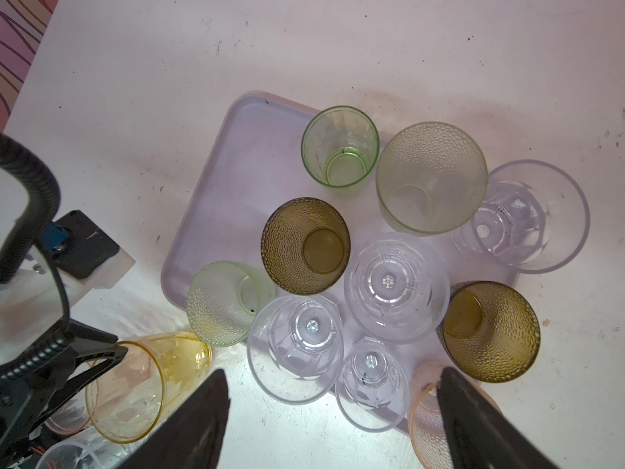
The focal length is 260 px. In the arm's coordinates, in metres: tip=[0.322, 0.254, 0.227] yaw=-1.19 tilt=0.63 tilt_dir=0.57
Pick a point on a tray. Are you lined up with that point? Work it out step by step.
Tray: pixel (254, 175)
Spot straight below the gripper: (358, 310)
Gap right in the picture: about -0.133 m
Gap up in the picture: about 0.155 m
Picture right, in the arm's axes = (cos(yaw), sin(yaw)) = (cos(-1.19), sin(-1.19)) = (0.372, -0.928)
Picture up, in the arm's axes = (-sin(yaw), cos(yaw)) = (0.928, 0.372)
Move = gap right * picture right + gap up * picture up = -0.133 * (0.372, -0.928) + 0.155 * (0.928, 0.372) = (0.094, 0.181) m
New position = tip + move = (0.322, 0.254) + (0.094, 0.181) = (0.416, 0.435) m
Distance to move = sqrt(0.094^2 + 0.181^2) = 0.204 m
Lined up (within 0.02 m)? 0.204 >= 0.02, so no
